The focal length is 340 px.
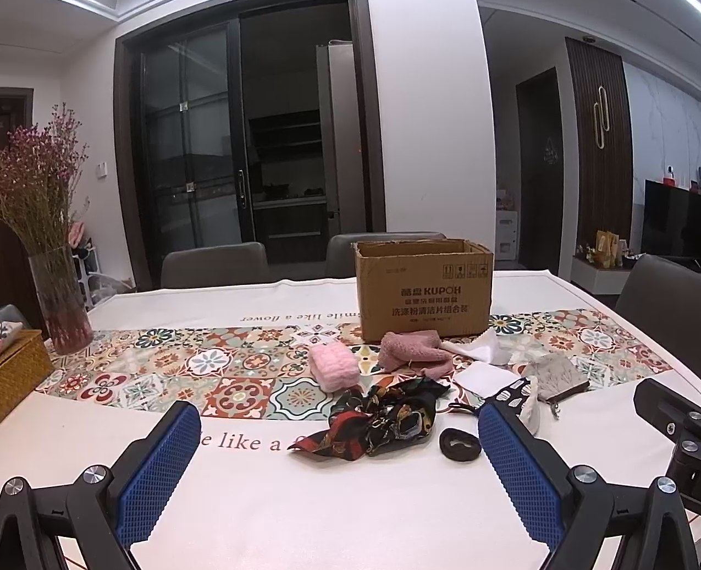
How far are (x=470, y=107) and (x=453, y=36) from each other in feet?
1.355

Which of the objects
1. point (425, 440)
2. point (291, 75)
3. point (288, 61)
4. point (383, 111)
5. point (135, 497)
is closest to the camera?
point (135, 497)

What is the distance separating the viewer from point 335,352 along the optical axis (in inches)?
18.52

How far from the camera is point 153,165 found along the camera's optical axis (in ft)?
5.687

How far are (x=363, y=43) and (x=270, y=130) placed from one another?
2376mm

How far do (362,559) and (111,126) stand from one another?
7.621ft

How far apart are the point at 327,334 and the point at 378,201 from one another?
1.172m

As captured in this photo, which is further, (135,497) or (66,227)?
(66,227)

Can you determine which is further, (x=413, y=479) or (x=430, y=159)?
(x=430, y=159)

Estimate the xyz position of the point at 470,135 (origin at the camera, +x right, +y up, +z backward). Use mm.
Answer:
(612, 764, -1526)

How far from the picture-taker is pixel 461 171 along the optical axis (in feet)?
5.216

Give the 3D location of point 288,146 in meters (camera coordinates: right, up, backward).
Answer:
(-0.701, 1.607, -3.624)

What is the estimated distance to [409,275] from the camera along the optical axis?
54.2 centimetres

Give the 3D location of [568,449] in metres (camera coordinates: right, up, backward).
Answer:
(0.257, -0.185, -0.299)

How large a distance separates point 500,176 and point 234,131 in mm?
3328

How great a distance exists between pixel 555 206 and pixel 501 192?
109.8cm

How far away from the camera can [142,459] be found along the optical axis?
0.068 metres

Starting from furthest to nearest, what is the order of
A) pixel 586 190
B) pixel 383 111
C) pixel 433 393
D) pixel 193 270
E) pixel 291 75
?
pixel 291 75
pixel 586 190
pixel 383 111
pixel 193 270
pixel 433 393

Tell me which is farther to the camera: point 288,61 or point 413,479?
point 288,61

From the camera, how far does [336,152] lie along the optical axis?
1.807m

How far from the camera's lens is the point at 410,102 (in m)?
1.493

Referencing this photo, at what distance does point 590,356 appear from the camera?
47.4 centimetres

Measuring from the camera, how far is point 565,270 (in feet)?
8.563
